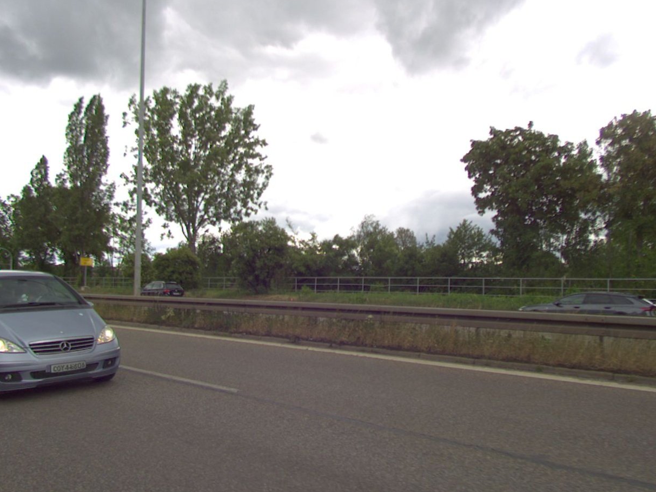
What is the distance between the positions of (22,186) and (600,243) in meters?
61.3

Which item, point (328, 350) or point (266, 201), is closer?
point (328, 350)

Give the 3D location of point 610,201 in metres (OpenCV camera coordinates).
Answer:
(15.52, -2.34, 30.31)

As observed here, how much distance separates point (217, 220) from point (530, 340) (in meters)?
44.9

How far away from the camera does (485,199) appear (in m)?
34.4

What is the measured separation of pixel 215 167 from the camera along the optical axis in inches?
1777

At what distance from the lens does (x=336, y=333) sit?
10.9 meters

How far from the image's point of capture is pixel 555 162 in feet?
102

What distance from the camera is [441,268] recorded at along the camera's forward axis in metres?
41.0

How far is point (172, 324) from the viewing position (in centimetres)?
1413

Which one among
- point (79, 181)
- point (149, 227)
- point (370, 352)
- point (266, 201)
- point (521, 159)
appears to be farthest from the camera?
point (79, 181)

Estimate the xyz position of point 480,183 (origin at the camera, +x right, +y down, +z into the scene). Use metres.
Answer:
(9.14, -3.61, 32.95)

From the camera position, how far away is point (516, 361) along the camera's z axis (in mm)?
8245

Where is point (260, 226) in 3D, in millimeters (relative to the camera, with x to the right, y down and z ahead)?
(-4821, -1308, 38535)

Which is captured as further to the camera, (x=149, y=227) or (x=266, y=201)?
(x=266, y=201)

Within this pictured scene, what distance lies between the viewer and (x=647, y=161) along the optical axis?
27.7 m

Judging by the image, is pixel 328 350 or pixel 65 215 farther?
pixel 65 215

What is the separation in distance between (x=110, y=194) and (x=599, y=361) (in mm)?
58008

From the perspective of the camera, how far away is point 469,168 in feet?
110

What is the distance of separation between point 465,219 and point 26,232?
166 feet

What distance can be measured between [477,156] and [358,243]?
13848mm

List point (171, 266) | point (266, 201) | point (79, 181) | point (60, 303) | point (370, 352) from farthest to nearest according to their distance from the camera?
1. point (79, 181)
2. point (266, 201)
3. point (171, 266)
4. point (370, 352)
5. point (60, 303)

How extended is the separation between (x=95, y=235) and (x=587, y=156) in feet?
163
